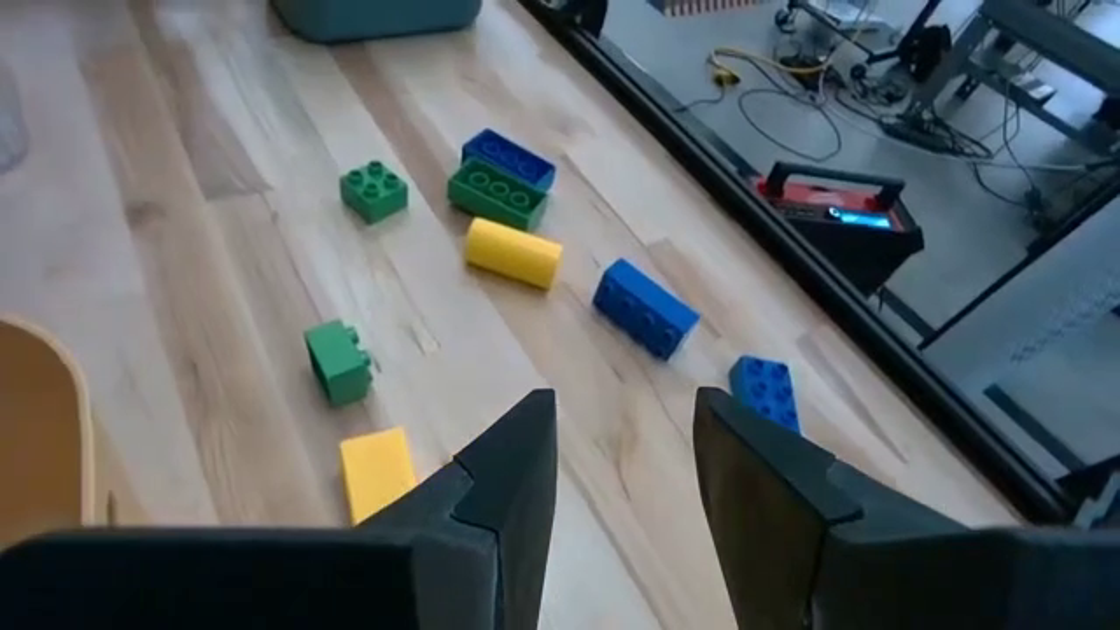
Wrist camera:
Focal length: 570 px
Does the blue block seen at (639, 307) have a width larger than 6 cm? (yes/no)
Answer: no
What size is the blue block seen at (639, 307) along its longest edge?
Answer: 6.2 cm
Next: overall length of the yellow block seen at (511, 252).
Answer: 6.0 cm
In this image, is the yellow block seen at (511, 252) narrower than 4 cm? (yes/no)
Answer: yes
